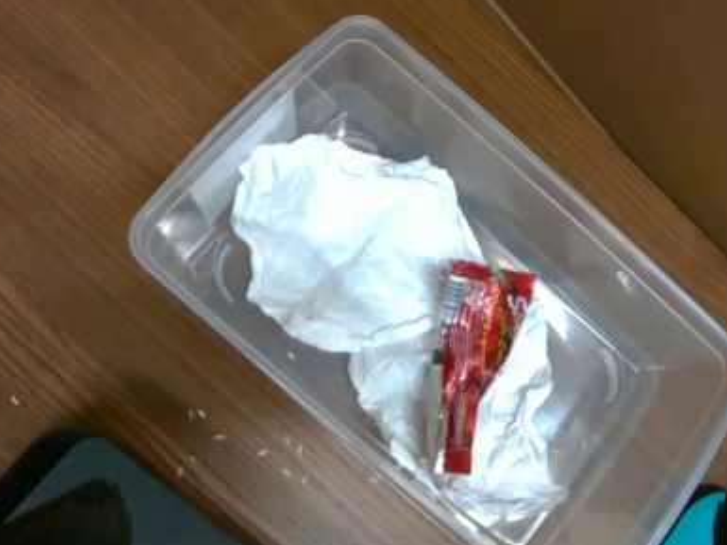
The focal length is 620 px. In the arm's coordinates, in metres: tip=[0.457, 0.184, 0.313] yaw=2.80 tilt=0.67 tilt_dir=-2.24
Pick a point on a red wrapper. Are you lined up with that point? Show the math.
Red wrapper: at (488, 295)
Going straight down, the gripper lands at: (301, 427)
Error right in the picture ≈ 0.113 m
Error up in the picture ≈ 0.087 m
Picture right, in the arm's axes = (cos(yaw), sin(yaw)) = (cos(2.80), sin(2.80)) = (-0.942, 0.335)
Picture up, in the arm's axes = (-sin(yaw), cos(yaw)) = (-0.335, -0.942)
Move = error right × picture right + error up × picture up = 0.113 × (-0.942, 0.335) + 0.087 × (-0.335, -0.942) = (-0.136, -0.044) m
Target = tip + move = (0.457, 0.184) + (-0.136, -0.044) = (0.321, 0.140) m
Distance to move = √((-0.136)² + (-0.044)²) = 0.143 m
Lined up (within 0.02 m)? 0.143 ≥ 0.02, so no
